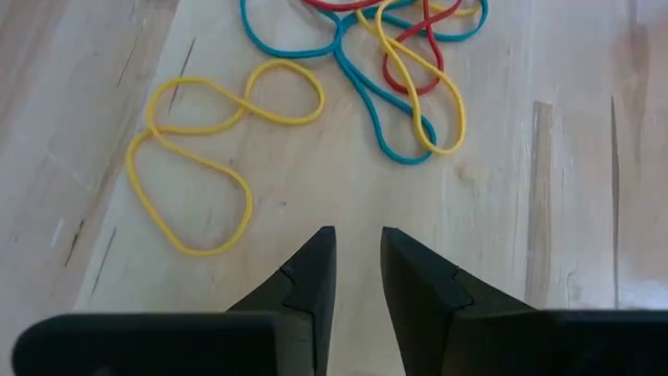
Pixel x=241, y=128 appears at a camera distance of 15 centimetres.
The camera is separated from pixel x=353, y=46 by 16 centimetres.
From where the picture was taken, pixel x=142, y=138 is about 14 centimetres away.
